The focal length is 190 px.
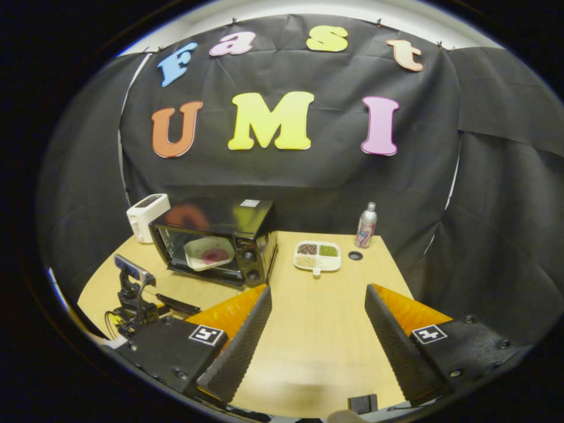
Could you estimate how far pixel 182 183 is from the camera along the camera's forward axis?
82.2 cm

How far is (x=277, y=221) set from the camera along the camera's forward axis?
837 mm

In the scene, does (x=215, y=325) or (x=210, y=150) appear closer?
(x=215, y=325)

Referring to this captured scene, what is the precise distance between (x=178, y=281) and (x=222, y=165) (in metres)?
0.545

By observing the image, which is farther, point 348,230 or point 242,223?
point 348,230

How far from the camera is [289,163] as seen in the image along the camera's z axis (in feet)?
2.396

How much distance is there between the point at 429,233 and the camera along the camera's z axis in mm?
732

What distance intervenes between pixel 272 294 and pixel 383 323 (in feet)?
1.416

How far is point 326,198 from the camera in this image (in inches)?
29.99

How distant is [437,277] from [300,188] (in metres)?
0.849

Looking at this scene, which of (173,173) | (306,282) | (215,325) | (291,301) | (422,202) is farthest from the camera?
(173,173)

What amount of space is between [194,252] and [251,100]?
2.265ft

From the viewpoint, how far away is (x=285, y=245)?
69.6 cm

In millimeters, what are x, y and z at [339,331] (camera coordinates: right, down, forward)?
(117, 311, 330)

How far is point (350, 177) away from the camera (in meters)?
0.712

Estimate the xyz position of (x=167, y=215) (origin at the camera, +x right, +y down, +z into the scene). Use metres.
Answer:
(-0.370, 0.011, 0.514)

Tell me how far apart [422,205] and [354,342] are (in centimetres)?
73.8

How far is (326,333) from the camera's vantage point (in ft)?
1.074

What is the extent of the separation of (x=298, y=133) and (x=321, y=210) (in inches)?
14.80

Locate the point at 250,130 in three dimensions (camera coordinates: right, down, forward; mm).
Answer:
(-144, -378, 710)

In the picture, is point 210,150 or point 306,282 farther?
point 210,150

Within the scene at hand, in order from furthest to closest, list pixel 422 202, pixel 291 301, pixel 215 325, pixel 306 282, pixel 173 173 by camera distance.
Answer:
1. pixel 173 173
2. pixel 422 202
3. pixel 306 282
4. pixel 291 301
5. pixel 215 325

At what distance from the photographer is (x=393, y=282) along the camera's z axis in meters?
0.454
